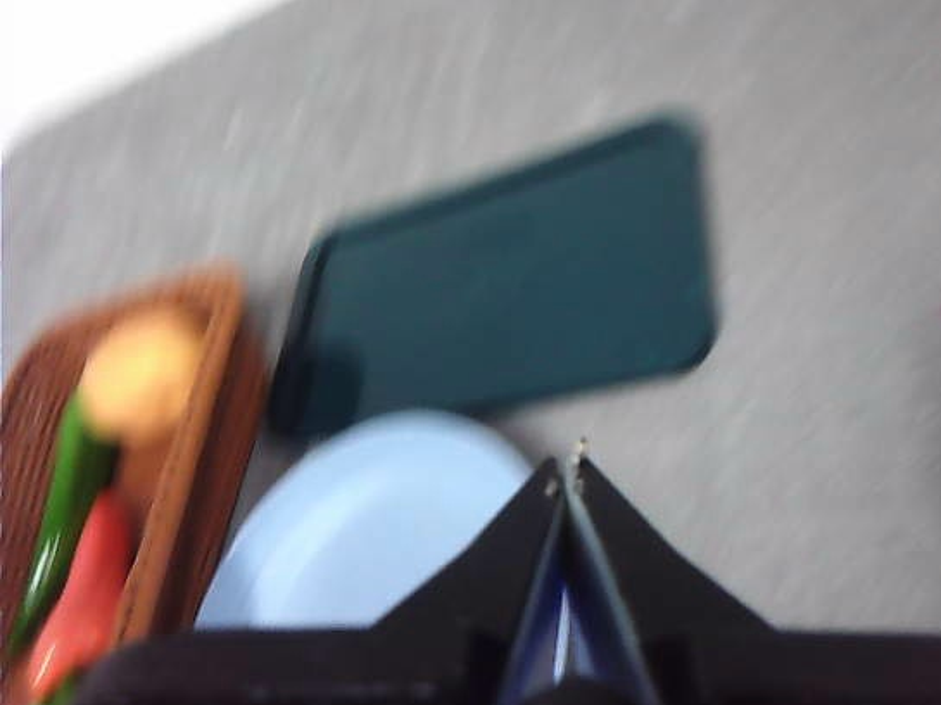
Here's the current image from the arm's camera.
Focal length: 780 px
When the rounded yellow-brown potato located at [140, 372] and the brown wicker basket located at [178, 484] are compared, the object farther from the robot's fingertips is the rounded yellow-brown potato.
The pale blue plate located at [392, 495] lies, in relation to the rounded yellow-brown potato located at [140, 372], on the right side of it in the image.
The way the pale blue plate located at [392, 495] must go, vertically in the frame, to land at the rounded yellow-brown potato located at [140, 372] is up.
